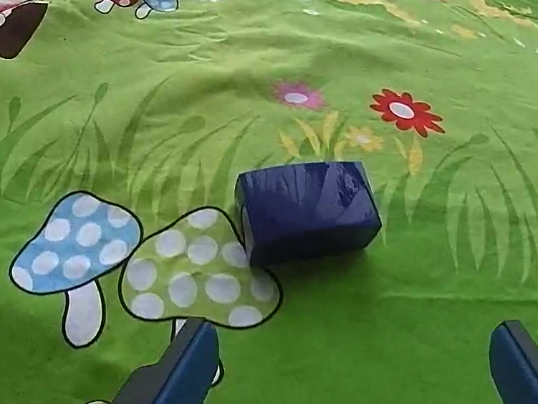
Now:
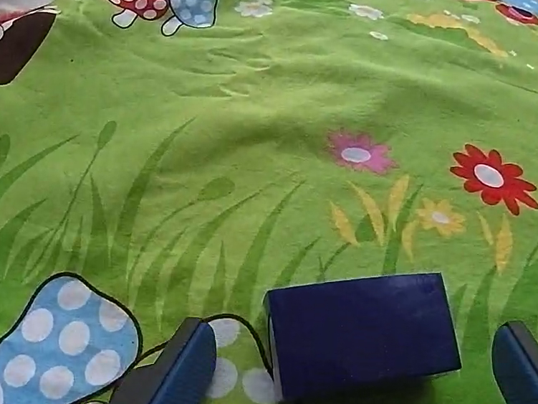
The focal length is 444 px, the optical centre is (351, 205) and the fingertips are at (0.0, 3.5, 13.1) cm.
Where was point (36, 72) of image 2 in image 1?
[36, 49]
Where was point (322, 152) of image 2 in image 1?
[270, 96]
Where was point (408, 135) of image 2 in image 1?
[336, 83]
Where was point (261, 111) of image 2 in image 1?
[222, 69]
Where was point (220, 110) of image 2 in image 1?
[189, 70]
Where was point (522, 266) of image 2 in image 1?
[431, 172]
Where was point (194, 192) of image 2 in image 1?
[175, 127]
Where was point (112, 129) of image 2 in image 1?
[105, 88]
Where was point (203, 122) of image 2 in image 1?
[178, 78]
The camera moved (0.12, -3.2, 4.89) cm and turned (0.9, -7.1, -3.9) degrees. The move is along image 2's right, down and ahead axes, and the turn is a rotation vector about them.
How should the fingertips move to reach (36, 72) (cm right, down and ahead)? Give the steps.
In image 1: (36, 49)
Lens distortion: too large to triangulate
Depth ≈ 15.4 cm
Right of the camera ≈ -14.0 cm
Down from the camera ≈ -5.9 cm
From the fingertips = (right, down, depth) - fingertips = (-14.0, -5.9, 15.4) - (0.0, 3.5, 13.1) = (-14.0, -9.4, 2.3) cm
Would closing now pinch that exact spot? no
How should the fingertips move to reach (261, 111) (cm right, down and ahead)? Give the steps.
In image 1: (222, 69)
Lens distortion: too large to triangulate
Depth ≈ 17.2 cm
Right of the camera ≈ -3.6 cm
Down from the camera ≈ -3.8 cm
From the fingertips = (right, down, depth) - fingertips = (-3.6, -3.8, 17.2) - (0.0, 3.5, 13.1) = (-3.6, -7.3, 4.1) cm
Would closing now pinch that exact spot? no
